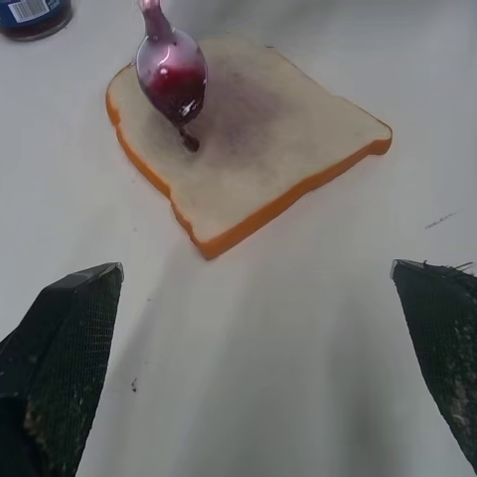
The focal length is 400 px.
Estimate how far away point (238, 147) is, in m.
0.20
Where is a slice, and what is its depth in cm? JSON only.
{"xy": [276, 136], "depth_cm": 19.7}
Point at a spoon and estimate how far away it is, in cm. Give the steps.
Pixel: (170, 60)
Opposite edges: (137, 74), (206, 77)
Size in pixels = √((206 - 137)² + (77 - 74)²) = 69 px
Physical size ≈ 2.8 cm
Distance from the camera = focal length · physical size / size in pixels = 400 · 2.8 / 69 = 16.2 cm
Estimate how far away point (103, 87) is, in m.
0.25
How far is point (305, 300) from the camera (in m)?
0.16
